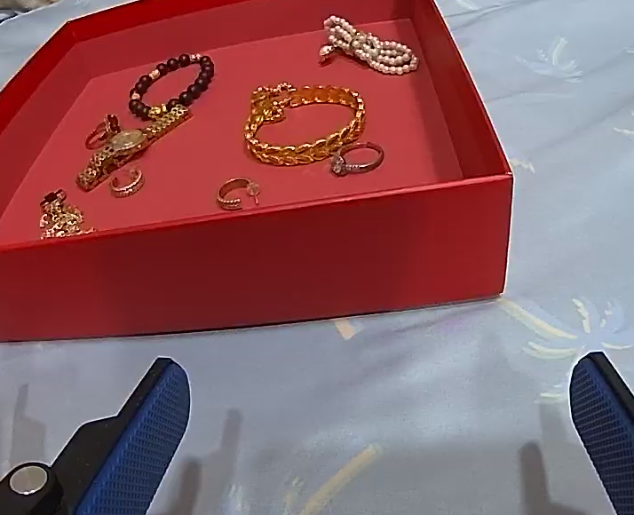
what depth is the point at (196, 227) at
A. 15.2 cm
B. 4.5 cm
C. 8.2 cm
A.
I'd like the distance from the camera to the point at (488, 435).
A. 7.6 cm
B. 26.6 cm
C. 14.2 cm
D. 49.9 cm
C.
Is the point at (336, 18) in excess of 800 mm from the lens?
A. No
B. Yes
A.
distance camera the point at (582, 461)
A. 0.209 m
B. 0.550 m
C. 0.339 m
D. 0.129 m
D.
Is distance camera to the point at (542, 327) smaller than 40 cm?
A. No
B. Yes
B.
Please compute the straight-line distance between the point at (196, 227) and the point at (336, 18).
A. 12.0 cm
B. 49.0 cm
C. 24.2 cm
C.
